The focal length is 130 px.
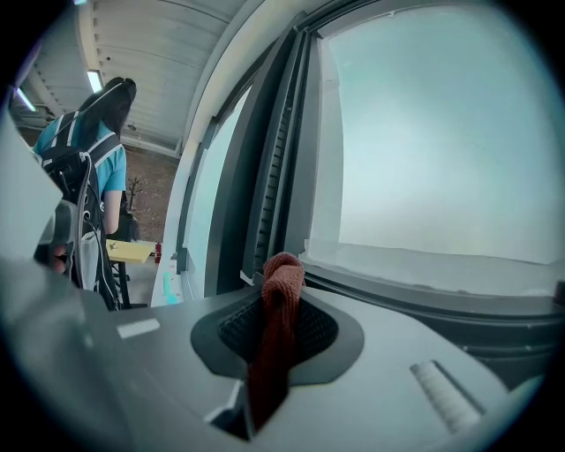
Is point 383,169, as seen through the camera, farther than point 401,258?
Yes

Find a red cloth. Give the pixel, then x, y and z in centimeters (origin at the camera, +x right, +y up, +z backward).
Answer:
(282,281), at (-0.1, -3.7, -7.9)

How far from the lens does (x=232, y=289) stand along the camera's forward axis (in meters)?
0.171

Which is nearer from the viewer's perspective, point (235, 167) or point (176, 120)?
point (235, 167)

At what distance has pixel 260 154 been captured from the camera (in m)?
0.184

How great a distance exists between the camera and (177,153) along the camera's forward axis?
240.8 cm

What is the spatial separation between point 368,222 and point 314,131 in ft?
0.575

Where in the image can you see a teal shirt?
(99, 163)

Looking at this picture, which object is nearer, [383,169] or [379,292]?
[379,292]

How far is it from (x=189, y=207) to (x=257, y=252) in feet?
5.835

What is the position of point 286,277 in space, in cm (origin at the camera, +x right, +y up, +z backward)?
(0.2, -3.6, -8.3)

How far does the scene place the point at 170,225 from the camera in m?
1.907

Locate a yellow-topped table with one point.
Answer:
[132,252]

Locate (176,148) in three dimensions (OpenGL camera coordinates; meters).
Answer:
(-2.463, 1.699, -2.355)

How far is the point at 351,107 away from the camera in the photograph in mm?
172

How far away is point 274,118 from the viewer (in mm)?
176

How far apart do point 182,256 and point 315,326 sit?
1.953 meters

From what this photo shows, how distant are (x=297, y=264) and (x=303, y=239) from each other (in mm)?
97

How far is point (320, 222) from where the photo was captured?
19.5cm

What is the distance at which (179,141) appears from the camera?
7.479ft
